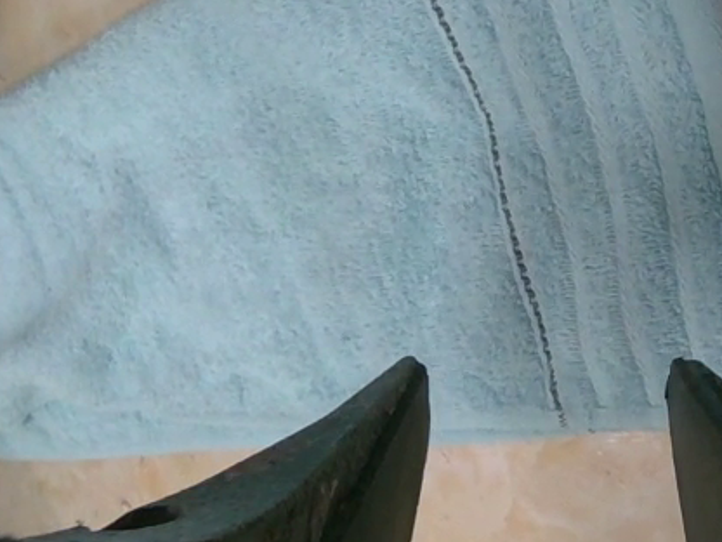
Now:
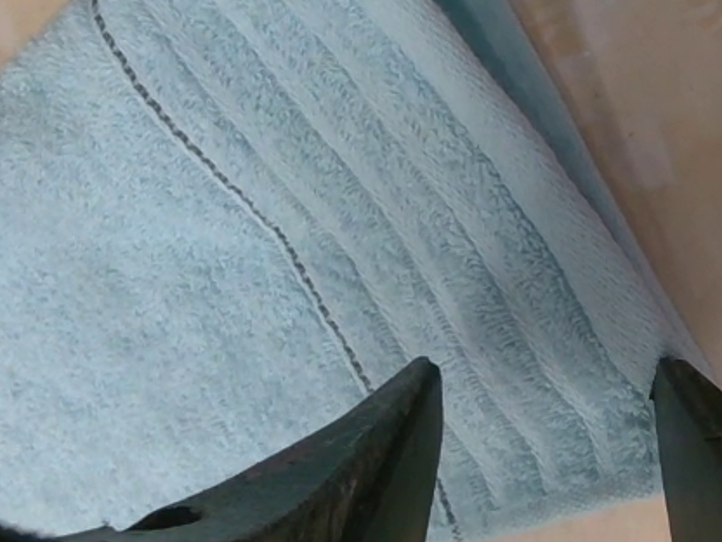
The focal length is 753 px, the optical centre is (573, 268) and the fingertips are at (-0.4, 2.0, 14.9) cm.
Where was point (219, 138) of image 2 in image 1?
[471, 21]
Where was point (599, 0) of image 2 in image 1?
out of view
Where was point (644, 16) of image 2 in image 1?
out of view
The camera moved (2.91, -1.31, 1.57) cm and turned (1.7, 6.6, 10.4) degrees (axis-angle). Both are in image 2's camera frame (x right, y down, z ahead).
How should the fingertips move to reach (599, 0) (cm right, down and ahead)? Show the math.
In image 1: out of view, so can't triangulate
Depth ≈ 13.3 cm
Right of the camera = (x - centre x) · depth / focal length = (599 - 573) · 13.3 / 753 = 0.5 cm
Down from the camera = (y - centre y) · depth / focal length = (0 - 268) · 13.3 / 753 = -4.7 cm
From the fingertips = (right, down, depth) - fingertips = (0.5, -4.7, 13.3) - (-0.4, 2.0, 14.9) = (0.9, -6.7, -1.6) cm
If I closed now, would that point be between the fingertips? no
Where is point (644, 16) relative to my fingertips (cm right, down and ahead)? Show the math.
In image 1: out of view, so can't triangulate
Depth ≈ 13.2 cm
Right of the camera = (x - centre x) · depth / focal length = (644 - 573) · 13.2 / 753 = 1.2 cm
Down from the camera = (y - centre y) · depth / focal length = (16 - 268) · 13.2 / 753 = -4.4 cm
From the fingertips = (right, down, depth) - fingertips = (1.2, -4.4, 13.2) - (-0.4, 2.0, 14.9) = (1.6, -6.4, -1.7) cm
If I closed now, would that point be between the fingertips? no
